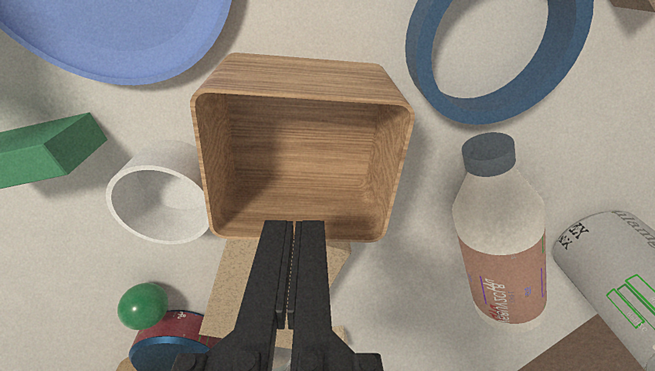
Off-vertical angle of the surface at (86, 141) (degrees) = 0°
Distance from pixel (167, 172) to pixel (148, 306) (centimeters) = 14.8 cm
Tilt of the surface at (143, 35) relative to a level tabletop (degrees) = 0°
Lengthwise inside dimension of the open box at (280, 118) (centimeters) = 9.7 cm
